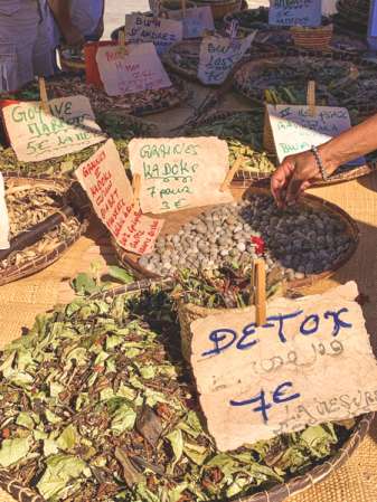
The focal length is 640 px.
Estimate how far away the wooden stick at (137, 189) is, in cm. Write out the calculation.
Endpoints: (136, 173), (136, 208)
True span ≈ 14.6 cm
Span in pixels = 208 - 173 = 35 px
Depth = focal length · true span / span in pixels = 640 · 14.6 / 35 = 267.0 cm
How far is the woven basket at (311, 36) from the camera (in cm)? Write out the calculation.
Endpoints: (291, 36), (332, 34)
True span ≈ 30.4 cm
Span in pixels = √((332 - 291)² + (36 - 34)²) = 41 px
Depth = focal length · true span / span in pixels = 640 · 30.4 / 41 = 474.5 cm
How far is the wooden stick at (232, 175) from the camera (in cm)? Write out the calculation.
Endpoints: (241, 156), (221, 191)
True span ≈ 17.3 cm
Span in pixels = √((241 - 221)² + (191 - 156)²) = 40 px
Depth = focal length · true span / span in pixels = 640 · 17.3 / 40 = 276.8 cm
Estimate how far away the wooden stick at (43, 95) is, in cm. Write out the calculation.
Endpoints: (40, 77), (46, 113)
True span ≈ 18.3 cm
Span in pixels = √((46 - 40)² + (113 - 77)²) = 36 px
Depth = focal length · true span / span in pixels = 640 · 18.3 / 36 = 325.3 cm
